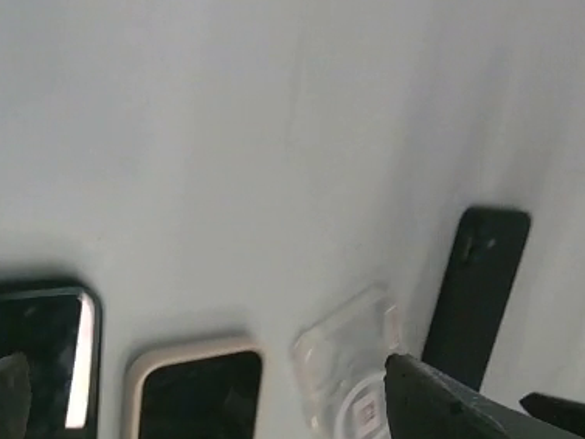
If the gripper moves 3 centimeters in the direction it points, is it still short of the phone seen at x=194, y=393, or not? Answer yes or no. yes
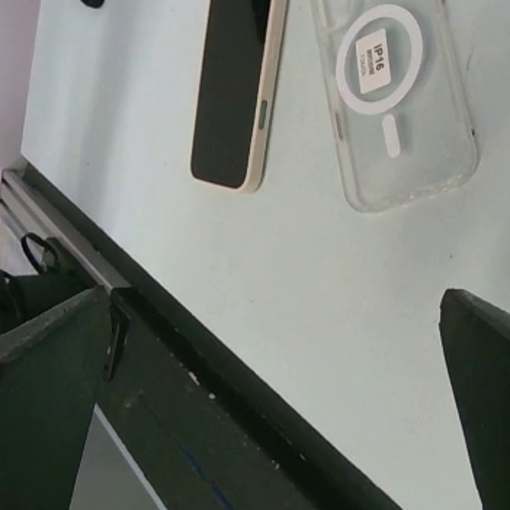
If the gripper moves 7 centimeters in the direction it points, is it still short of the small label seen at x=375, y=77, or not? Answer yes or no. yes
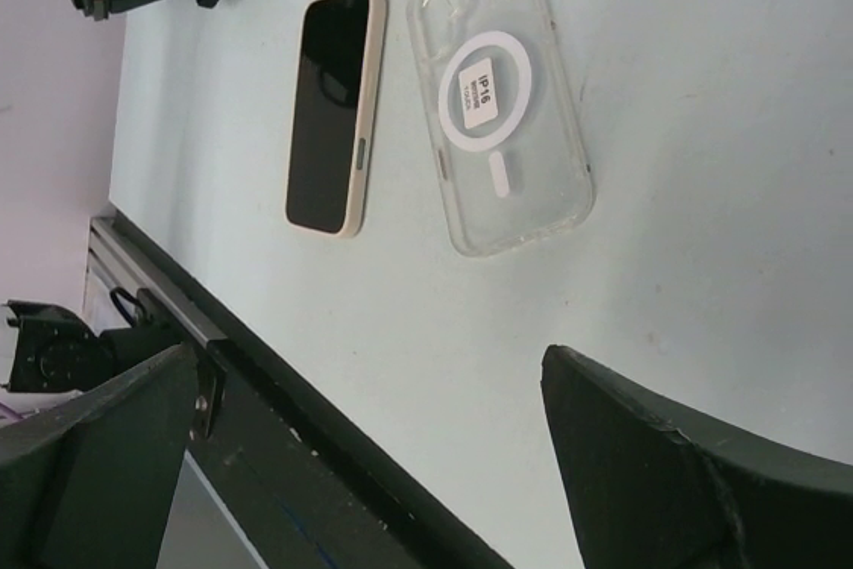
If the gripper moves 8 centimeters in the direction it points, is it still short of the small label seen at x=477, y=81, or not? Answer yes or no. yes
